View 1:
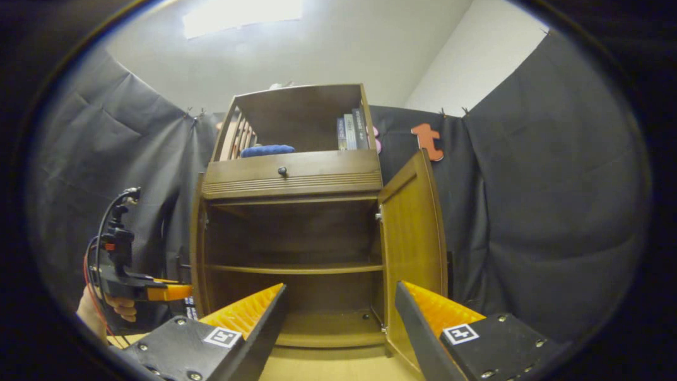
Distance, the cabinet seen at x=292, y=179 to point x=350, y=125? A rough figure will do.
0.4 m

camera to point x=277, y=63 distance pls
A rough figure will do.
1.7 m

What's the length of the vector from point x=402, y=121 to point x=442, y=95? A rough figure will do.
0.9 m

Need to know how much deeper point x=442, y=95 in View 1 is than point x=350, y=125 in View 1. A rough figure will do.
0.8 m

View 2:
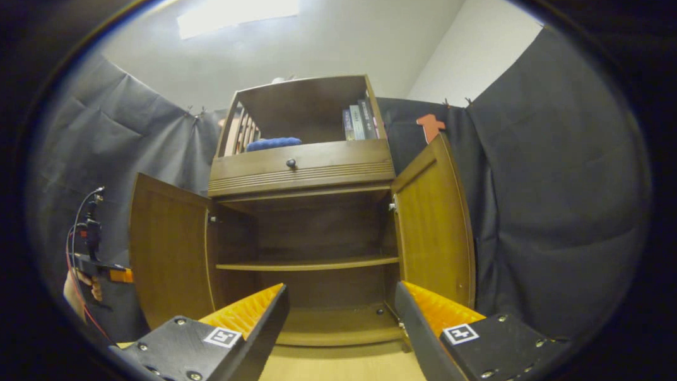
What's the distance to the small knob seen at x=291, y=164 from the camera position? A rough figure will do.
0.5 m

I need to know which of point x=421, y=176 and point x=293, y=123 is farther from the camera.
Point x=293, y=123

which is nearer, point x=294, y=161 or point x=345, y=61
Point x=294, y=161

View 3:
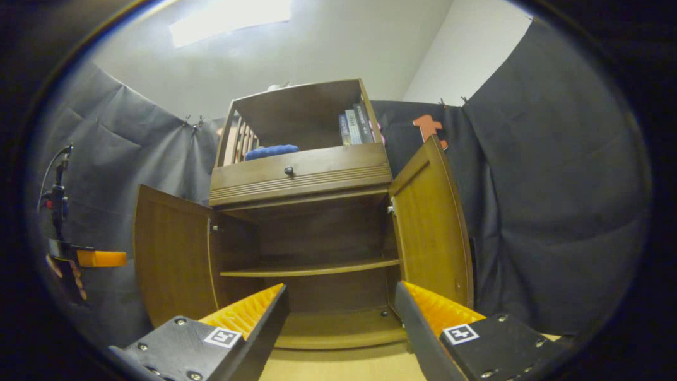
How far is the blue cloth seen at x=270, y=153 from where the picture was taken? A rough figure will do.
0.6 m

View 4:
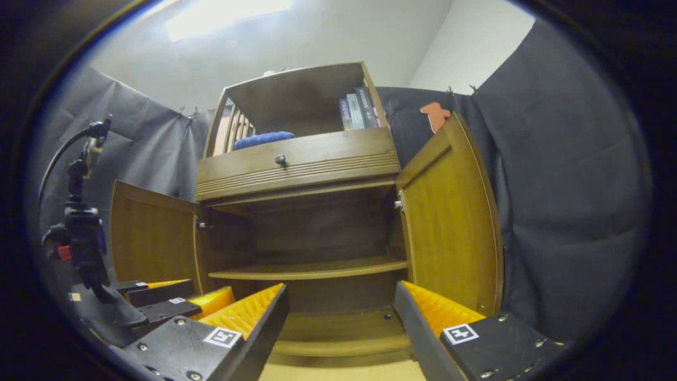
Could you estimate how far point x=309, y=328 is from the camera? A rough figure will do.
0.6 m

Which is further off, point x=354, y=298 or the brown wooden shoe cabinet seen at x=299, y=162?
Point x=354, y=298

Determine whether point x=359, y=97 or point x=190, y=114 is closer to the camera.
Point x=359, y=97

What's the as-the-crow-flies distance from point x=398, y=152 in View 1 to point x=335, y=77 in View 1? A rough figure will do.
1.6 m

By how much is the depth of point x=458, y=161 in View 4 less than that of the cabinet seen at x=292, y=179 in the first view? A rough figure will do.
0.3 m

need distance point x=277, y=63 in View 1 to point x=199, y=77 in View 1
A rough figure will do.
0.9 m

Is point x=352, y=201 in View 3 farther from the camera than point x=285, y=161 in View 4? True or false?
True

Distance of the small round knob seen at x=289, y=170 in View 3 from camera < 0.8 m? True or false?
True

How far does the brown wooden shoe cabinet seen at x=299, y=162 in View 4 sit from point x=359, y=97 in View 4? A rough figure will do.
0.4 m

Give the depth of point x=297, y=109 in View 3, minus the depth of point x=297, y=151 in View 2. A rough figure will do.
0.3 m

